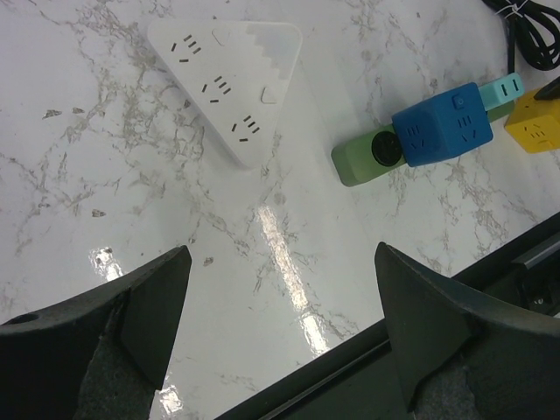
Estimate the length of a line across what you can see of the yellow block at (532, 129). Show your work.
True size ≈ 7.9 cm
Edge pixels: (532, 91), (532, 152)
Size in pixels = 152 - 91 = 61 px
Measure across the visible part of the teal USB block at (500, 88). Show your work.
True size ≈ 2.6 cm
Edge pixels: (496, 79), (506, 103)
Size in pixels = sqrt((506 - 496)^2 + (103 - 79)^2) = 26 px
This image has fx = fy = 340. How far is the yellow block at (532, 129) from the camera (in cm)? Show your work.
Distance from the camera = focal length * true size / size in pixels = 340 * 7.9 / 61 = 44.0 cm
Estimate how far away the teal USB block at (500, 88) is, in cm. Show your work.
Distance from the camera = focal length * true size / size in pixels = 340 * 2.6 / 26 = 34.0 cm
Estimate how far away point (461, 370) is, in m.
0.08
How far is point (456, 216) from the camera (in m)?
0.42
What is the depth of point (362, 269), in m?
0.38
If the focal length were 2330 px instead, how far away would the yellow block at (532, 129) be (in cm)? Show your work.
Distance from the camera = focal length * true size / size in pixels = 2330 * 7.9 / 61 = 301.8 cm
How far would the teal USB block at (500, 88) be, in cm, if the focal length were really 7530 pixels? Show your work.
Distance from the camera = focal length * true size / size in pixels = 7530 * 2.6 / 26 = 753.0 cm
